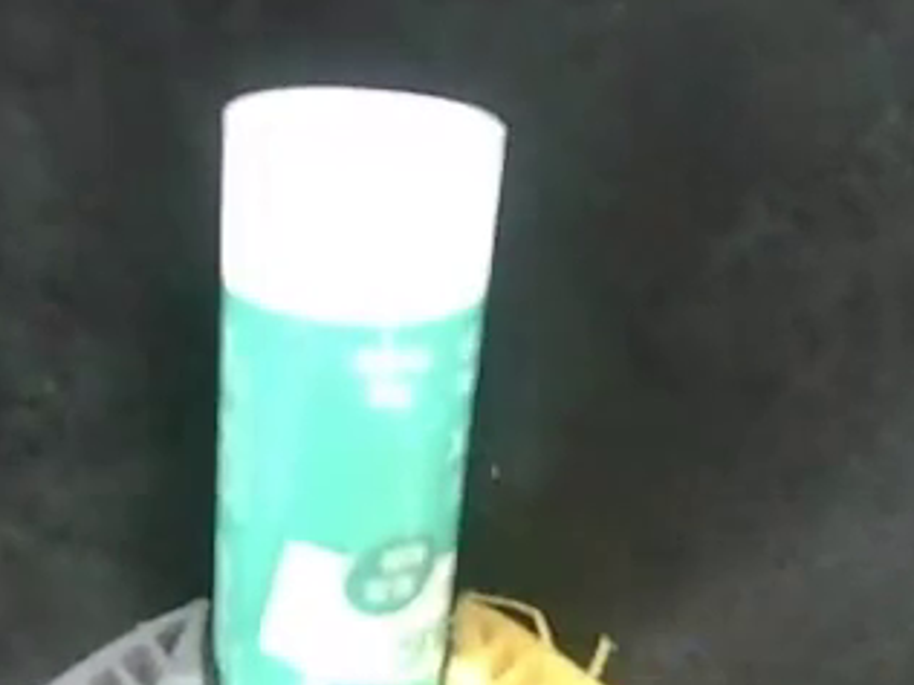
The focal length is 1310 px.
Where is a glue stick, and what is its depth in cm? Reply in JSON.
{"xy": [362, 192], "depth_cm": 10.0}
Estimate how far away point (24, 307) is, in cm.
11.7
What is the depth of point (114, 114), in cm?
10.9
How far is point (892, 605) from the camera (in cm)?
13.2
